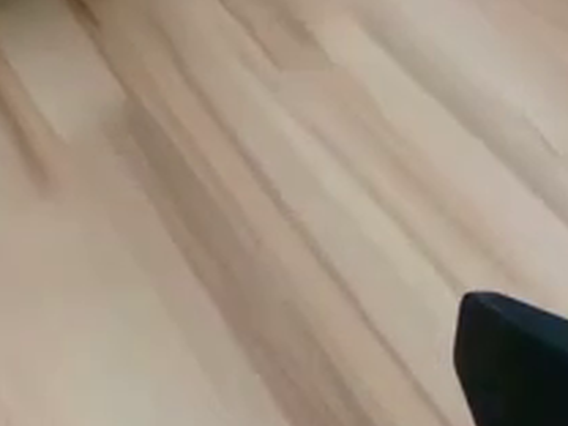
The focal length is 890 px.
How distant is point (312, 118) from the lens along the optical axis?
0.438 meters

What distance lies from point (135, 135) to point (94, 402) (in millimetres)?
136

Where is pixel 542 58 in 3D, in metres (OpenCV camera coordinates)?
(0.119, -0.074, 0.452)

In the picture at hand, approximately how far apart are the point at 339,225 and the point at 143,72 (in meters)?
0.133

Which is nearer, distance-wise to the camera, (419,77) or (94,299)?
(94,299)

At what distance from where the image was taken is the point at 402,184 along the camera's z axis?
41.9 cm

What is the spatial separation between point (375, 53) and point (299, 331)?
0.502 feet

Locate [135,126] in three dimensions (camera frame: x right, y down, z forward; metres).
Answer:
(-0.075, -0.043, 0.438)

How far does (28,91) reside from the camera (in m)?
0.452

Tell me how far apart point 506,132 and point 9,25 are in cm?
26.3

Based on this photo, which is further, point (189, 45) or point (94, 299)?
point (189, 45)

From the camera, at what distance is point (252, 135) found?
0.435 m

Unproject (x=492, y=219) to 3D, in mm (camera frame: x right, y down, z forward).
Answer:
(87, 2, 410)

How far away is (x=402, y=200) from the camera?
0.415m

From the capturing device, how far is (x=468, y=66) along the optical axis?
1.481 feet

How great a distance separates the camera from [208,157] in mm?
429

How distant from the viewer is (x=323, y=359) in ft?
1.245

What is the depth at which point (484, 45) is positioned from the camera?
0.457 metres

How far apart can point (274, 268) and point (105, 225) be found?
8.2 centimetres

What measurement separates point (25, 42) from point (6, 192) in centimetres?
9.6
